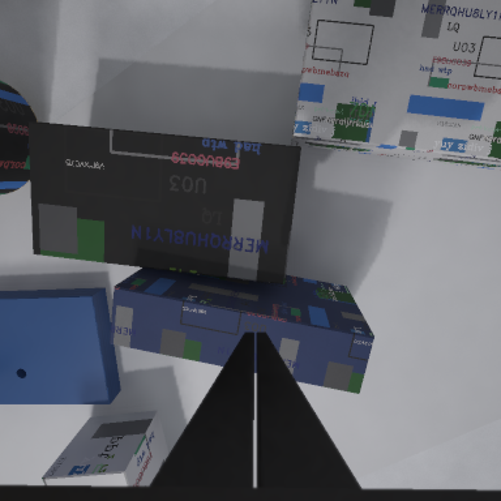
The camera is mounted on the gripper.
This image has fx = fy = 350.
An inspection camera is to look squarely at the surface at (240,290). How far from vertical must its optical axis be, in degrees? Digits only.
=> 90
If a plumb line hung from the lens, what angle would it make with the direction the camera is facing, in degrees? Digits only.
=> 13
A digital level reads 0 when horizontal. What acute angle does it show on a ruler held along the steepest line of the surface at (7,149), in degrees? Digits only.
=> 90
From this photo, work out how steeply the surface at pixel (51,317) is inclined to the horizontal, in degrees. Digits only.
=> 0
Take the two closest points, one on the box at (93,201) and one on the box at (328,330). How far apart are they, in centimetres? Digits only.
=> 0.4
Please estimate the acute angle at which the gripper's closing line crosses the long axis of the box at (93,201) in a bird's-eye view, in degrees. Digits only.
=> 6
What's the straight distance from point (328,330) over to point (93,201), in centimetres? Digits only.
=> 13.2
